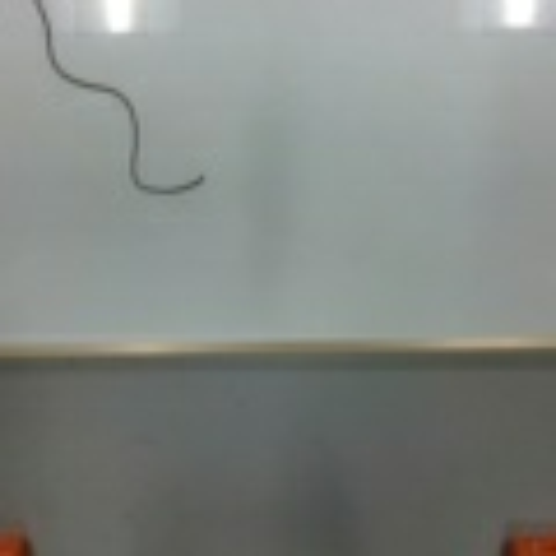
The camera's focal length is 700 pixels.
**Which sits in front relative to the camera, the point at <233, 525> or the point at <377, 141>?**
the point at <377, 141>

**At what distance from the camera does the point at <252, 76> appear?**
28.5 cm

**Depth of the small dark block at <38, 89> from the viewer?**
small dark block not visible

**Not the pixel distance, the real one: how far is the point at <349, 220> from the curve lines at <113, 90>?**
11.1 cm

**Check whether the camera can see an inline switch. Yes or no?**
no

